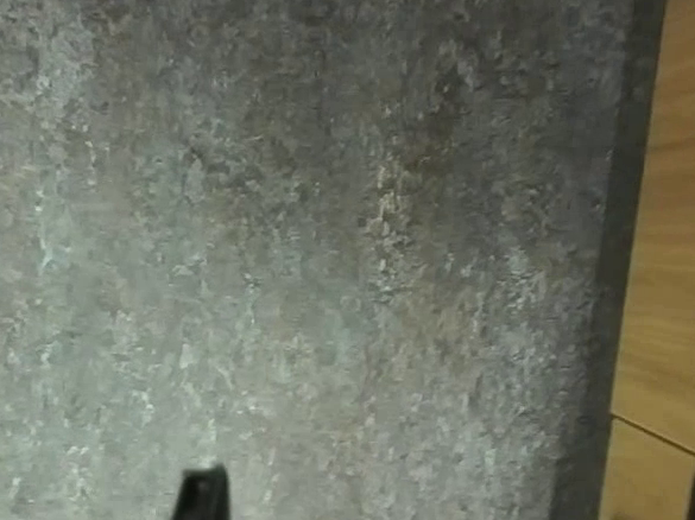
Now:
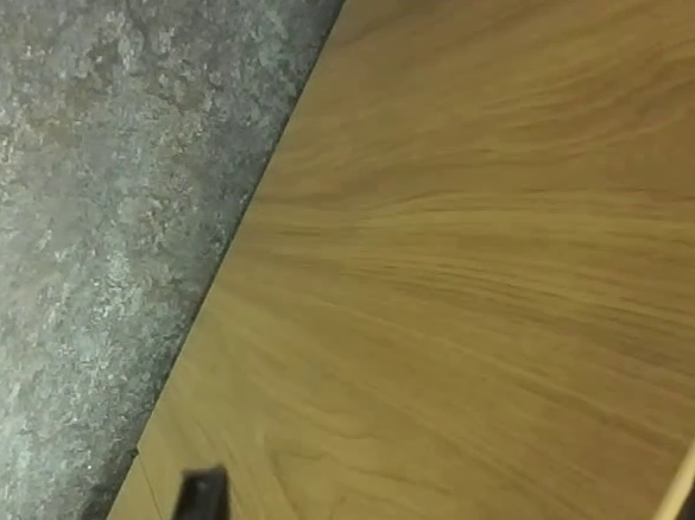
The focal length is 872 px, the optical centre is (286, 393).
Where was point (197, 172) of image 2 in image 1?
[560, 149]
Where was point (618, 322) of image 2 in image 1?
out of view
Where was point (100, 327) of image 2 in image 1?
[519, 319]
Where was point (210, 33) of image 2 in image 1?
[533, 21]
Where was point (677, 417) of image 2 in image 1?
out of view
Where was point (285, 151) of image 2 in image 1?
[672, 97]
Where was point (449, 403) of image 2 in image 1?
out of view
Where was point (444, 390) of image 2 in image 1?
out of view
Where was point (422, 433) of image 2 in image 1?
out of view
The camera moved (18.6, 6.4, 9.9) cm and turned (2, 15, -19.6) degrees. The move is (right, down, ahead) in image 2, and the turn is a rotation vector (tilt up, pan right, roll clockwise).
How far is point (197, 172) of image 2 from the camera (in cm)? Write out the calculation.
In image 1: (560, 149)
Lens distortion: small
Without the rotation = (560, 149) rotated by (-2, -15, 19.6) degrees = (382, 255)
Disparity in x = 382 - 197 = 185 px
Pixels from centre = 382 - 286 = 96 px
Depth = (focal length * move right - pixels from centre * move ahead) / disparity = (872 * 18.6 - 96 * 9.9) / 185 = (16219.2 - 950.4) / 185 = 15268.8 / 185 = 82.5 cm
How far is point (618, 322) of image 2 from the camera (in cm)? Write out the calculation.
In image 1: out of view, so can't triangulate
Depth by eye ~ 24.6 cm
